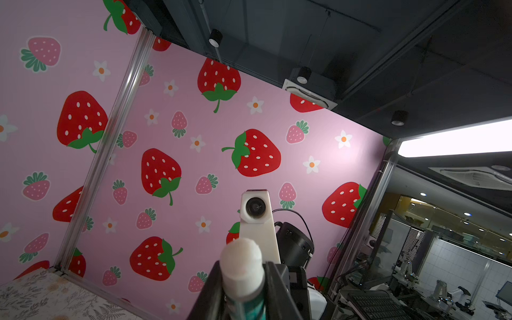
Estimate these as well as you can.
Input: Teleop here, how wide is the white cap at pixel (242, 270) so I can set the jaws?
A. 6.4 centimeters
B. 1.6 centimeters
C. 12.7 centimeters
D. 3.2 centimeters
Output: B
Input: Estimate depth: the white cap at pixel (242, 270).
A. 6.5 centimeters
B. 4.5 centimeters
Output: A
